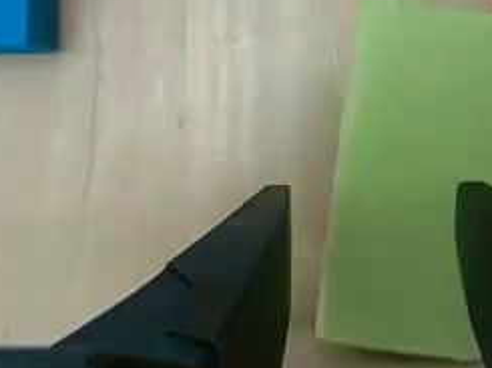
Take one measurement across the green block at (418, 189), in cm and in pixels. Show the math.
True size ≈ 6.1 cm
Endpoints: (397, 353), (442, 10)
Size in the image = sqrt((442 - 397)^2 + (353 - 10)^2) = 346 px
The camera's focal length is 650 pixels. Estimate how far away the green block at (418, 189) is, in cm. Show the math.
Depth = focal length * true size / size in the image = 650 * 6.1 / 346 = 11.5 cm
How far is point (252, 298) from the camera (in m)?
0.072
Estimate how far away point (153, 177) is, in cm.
14.3
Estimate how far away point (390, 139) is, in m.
0.114
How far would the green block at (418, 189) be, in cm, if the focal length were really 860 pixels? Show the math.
Depth = focal length * true size / size in the image = 860 * 6.1 / 346 = 15.2 cm
